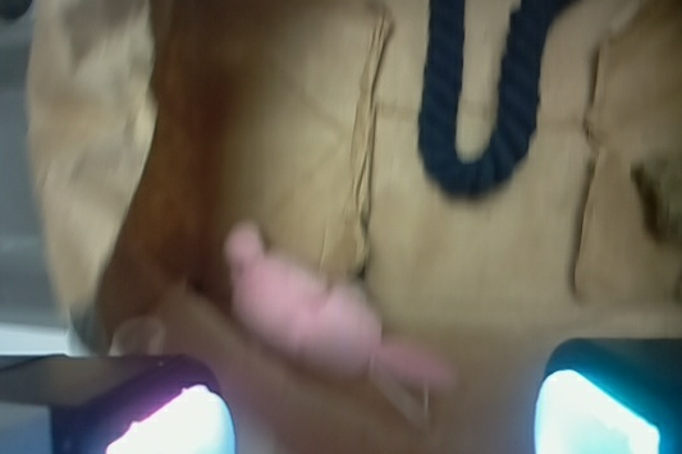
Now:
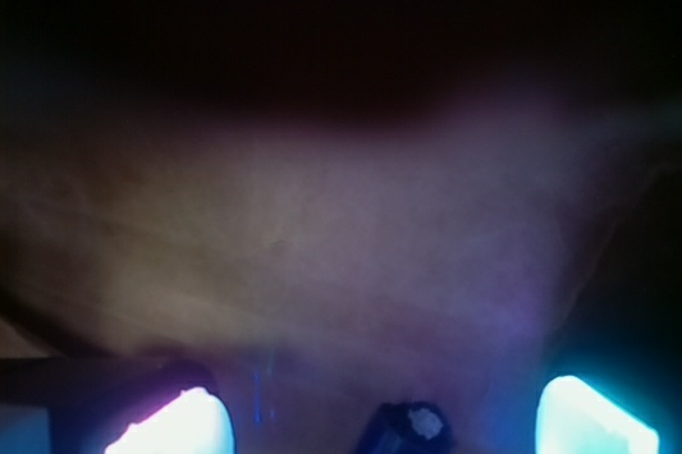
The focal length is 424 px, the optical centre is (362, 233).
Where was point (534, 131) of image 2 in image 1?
out of view
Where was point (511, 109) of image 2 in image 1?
out of view
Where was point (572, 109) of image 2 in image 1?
out of view
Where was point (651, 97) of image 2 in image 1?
out of view
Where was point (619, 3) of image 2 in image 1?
out of view
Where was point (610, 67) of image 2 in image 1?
out of view
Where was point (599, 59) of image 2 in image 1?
out of view
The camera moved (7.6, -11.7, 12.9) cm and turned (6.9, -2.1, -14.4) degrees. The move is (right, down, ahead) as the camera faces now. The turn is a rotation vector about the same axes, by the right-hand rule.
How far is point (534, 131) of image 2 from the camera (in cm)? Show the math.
Same point in image 1: out of view, so can't triangulate
Estimated depth ≈ 7.3 cm
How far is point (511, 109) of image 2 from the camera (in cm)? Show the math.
Same point in image 1: out of view, so can't triangulate
Estimated depth ≈ 7.4 cm
